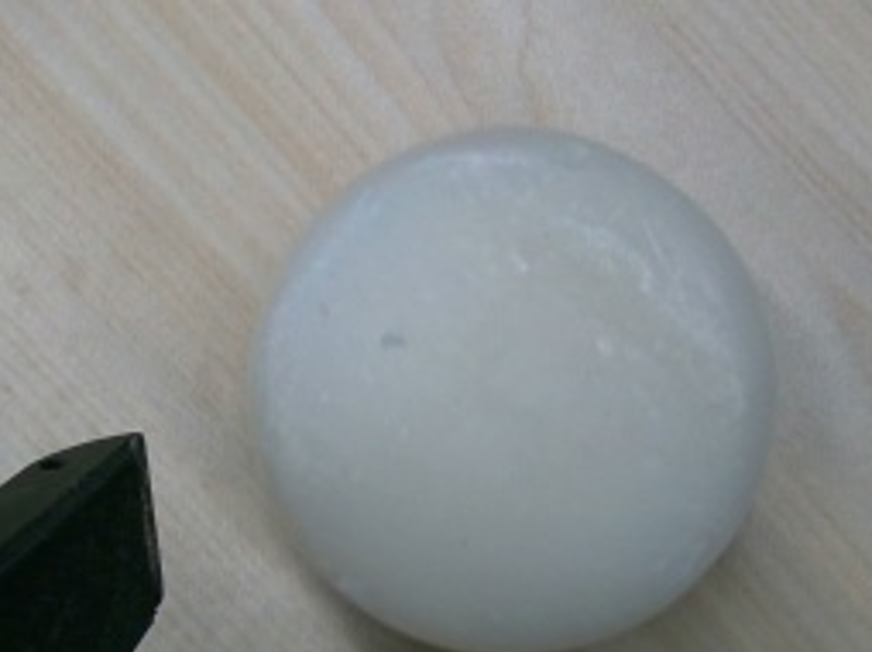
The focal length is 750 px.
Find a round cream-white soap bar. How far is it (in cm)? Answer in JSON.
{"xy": [509, 368], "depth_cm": 8.9}
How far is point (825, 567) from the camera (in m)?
0.123
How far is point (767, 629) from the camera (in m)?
0.123
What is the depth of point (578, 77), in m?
0.121
